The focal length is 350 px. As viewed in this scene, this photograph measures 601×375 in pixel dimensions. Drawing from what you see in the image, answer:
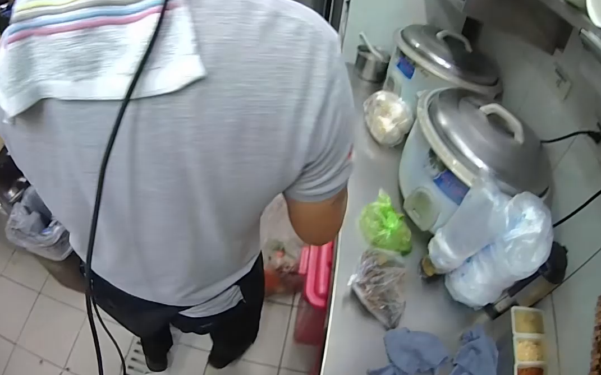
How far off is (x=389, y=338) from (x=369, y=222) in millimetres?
308

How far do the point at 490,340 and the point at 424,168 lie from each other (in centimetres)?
46.0

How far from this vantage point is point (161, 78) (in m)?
0.235

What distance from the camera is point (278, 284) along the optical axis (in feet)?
4.797

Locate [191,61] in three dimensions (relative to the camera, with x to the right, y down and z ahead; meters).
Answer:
(-0.077, -0.095, 0.235)

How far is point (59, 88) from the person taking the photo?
22.9 centimetres

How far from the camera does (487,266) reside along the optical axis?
2.230 ft

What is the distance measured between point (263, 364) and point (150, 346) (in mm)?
491

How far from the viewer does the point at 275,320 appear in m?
1.448

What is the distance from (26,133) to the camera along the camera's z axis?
274 mm

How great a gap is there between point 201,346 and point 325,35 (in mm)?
1381

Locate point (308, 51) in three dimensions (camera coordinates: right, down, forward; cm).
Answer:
(1.0, -11.3, 27.4)

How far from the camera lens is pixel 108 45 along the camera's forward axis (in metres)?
0.219

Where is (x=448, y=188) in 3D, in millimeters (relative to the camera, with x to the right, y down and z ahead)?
(350, 0, 760)

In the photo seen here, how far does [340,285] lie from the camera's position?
2.494 ft

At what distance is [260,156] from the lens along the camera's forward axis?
0.301m
